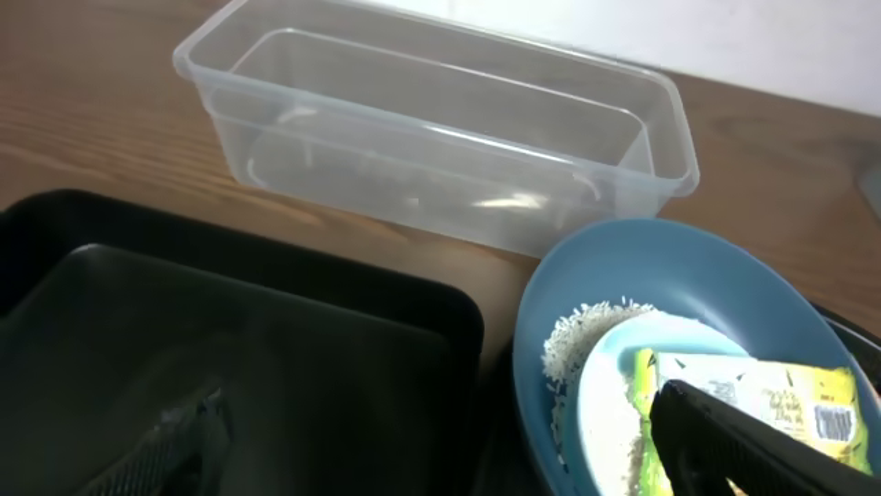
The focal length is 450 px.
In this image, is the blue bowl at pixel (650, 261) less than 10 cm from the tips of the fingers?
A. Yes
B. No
B. No
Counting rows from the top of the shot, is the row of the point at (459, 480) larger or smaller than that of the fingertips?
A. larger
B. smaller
A. larger
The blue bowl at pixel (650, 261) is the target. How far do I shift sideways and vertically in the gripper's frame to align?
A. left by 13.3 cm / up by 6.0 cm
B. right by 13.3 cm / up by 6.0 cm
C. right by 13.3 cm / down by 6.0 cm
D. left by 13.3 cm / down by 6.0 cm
C. right by 13.3 cm / down by 6.0 cm
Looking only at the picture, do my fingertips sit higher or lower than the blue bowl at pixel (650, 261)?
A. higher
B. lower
B. lower
